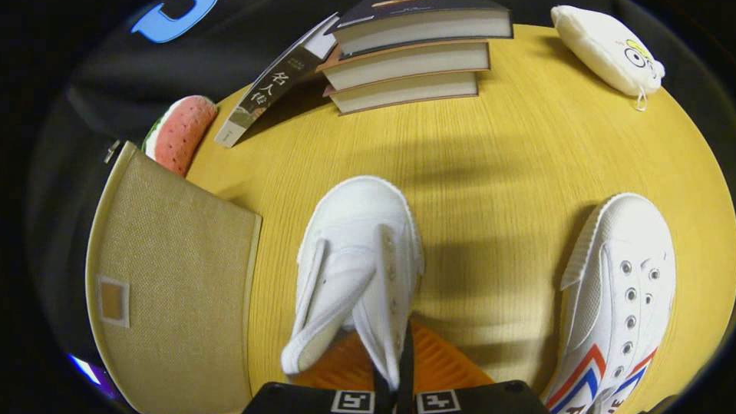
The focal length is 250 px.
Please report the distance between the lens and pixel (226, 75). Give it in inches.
About 21.9 inches.

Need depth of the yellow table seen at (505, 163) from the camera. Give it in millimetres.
About 186 millimetres.

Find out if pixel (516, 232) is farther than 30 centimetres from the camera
No.

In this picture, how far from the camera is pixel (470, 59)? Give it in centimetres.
About 19.3 centimetres.

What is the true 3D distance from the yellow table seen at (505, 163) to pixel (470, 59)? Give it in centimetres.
About 12.9 centimetres.

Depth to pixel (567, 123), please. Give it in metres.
About 0.176 metres.

